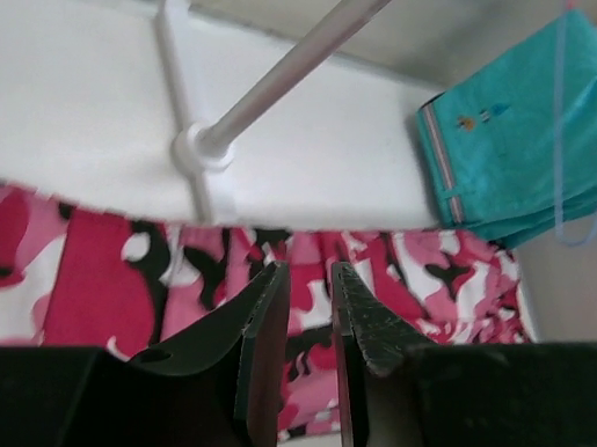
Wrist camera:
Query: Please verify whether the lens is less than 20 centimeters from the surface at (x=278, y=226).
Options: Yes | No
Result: No
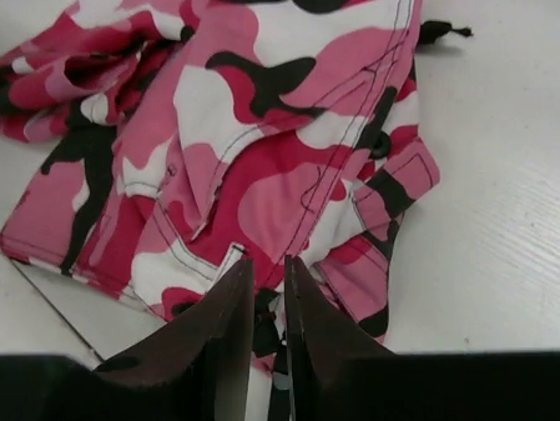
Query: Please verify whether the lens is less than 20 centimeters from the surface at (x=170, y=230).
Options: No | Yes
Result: No
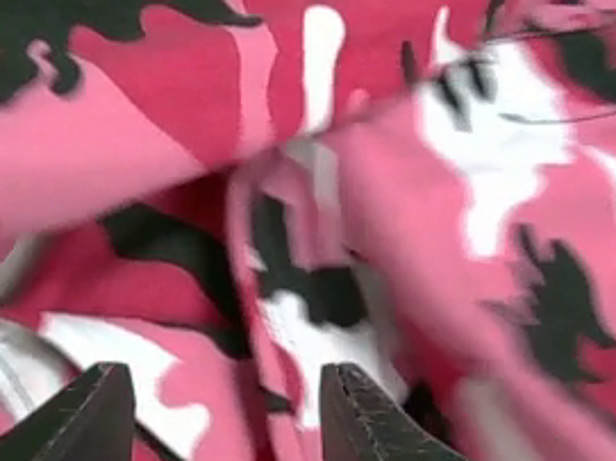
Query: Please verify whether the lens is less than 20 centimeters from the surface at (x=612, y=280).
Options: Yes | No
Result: No
